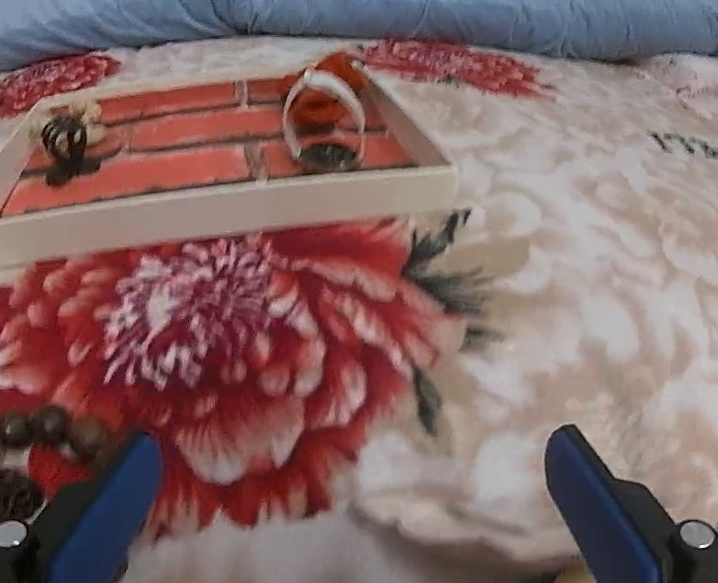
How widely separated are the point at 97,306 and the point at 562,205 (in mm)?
309

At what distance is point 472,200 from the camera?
0.346 metres

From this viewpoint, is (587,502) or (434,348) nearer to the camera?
(587,502)

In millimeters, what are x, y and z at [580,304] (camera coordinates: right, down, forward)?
(124, 7, 263)

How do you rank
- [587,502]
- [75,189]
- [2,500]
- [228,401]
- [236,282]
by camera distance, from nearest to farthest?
[587,502], [2,500], [228,401], [236,282], [75,189]

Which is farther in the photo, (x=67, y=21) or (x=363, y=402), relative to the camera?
(x=67, y=21)

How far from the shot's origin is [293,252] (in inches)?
11.49

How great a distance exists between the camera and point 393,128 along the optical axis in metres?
0.411

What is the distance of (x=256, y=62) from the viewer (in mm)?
589

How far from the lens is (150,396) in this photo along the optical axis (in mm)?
204

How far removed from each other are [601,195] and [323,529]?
1.040ft

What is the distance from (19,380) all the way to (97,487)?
0.531 feet

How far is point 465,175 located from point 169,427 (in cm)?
28.0

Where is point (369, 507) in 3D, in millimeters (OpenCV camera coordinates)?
(4, 80, 174)

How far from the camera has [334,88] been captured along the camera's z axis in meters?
0.326

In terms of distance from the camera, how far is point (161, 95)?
0.440 meters

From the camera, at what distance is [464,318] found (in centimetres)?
25.5

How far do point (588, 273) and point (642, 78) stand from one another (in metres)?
0.654

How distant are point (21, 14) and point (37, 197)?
58.6 cm

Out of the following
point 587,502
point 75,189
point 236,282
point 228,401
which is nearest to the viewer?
point 587,502

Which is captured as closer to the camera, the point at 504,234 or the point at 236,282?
the point at 236,282

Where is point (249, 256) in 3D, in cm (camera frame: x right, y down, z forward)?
(-6.3, -2.0, 28.6)

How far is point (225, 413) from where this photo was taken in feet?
0.665
